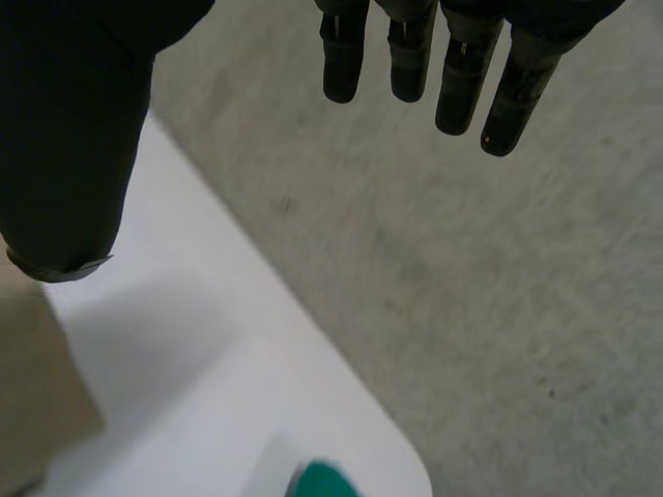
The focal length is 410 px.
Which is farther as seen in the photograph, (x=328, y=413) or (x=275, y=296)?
(x=275, y=296)

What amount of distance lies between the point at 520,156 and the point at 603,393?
13.29 inches

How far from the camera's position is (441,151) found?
527 millimetres

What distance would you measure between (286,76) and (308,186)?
15.1cm

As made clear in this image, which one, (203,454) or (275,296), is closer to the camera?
(203,454)

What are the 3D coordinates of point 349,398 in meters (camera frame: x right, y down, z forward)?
(0.029, 0.202, 0.539)

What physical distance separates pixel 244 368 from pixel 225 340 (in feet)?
0.11

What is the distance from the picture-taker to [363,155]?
1.795ft

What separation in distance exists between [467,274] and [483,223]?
0.07m

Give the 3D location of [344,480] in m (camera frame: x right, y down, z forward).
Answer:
(0.013, 0.192, 0.329)

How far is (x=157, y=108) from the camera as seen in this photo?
0.59 meters

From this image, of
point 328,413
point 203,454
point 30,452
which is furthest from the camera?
point 328,413

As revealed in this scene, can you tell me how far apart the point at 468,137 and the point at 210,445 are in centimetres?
44.7

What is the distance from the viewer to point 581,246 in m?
0.52

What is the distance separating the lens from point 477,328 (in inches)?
22.05

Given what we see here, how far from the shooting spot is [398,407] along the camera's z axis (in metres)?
0.60

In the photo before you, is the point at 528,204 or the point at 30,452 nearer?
the point at 30,452

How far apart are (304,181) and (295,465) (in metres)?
0.35

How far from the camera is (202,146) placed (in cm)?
58.7

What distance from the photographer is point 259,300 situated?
502 mm

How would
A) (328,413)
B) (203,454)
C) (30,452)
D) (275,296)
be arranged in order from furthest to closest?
(275,296) → (328,413) → (203,454) → (30,452)

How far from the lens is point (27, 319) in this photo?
245 millimetres

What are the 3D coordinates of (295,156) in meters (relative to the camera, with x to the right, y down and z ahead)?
(-0.044, -0.122, 0.565)
